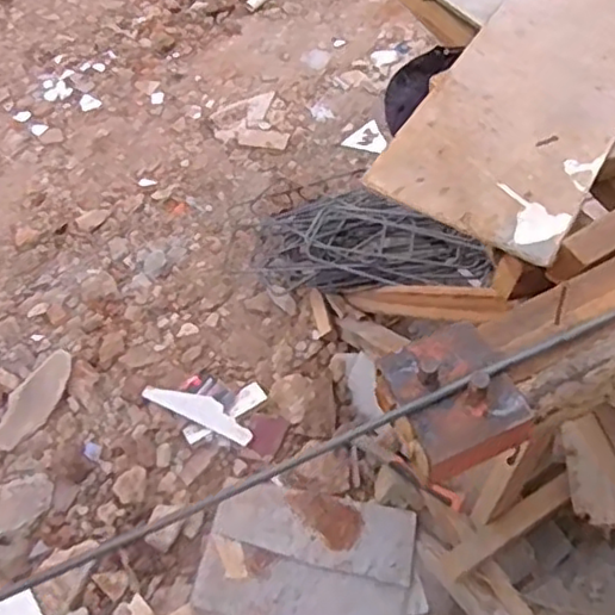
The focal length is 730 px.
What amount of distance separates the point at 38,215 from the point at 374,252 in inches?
37.99

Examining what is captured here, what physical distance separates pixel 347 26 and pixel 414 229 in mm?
1089

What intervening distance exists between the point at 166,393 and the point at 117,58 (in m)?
1.321

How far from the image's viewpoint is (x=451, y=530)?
152.3 cm

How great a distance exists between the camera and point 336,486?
1.594 meters

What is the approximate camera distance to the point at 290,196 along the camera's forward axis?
199.2 cm

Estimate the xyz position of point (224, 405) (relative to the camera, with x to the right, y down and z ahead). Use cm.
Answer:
(-18.9, 21.4, 172.8)

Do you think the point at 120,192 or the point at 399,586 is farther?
the point at 120,192

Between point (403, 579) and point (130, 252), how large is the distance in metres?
1.031

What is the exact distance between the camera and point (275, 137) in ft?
7.258

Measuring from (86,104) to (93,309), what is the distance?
2.807 feet

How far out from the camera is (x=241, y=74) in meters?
2.389

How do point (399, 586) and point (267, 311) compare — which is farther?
point (267, 311)

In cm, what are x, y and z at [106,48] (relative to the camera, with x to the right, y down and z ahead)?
(-71.5, -91.9, 248.4)

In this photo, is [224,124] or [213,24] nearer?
[224,124]

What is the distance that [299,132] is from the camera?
7.290ft

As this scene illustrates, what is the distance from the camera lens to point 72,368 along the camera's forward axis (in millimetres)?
1743

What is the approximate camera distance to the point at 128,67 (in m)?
2.413

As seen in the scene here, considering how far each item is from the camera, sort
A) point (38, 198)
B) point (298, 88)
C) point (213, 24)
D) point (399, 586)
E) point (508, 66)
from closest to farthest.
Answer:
point (508, 66) < point (399, 586) < point (38, 198) < point (298, 88) < point (213, 24)

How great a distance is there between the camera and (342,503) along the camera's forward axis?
158.2 cm

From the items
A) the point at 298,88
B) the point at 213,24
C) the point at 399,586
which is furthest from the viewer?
the point at 213,24

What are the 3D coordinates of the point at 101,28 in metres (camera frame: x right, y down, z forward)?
(-0.752, -1.017, 2.539)

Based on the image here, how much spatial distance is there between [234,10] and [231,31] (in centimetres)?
13.0
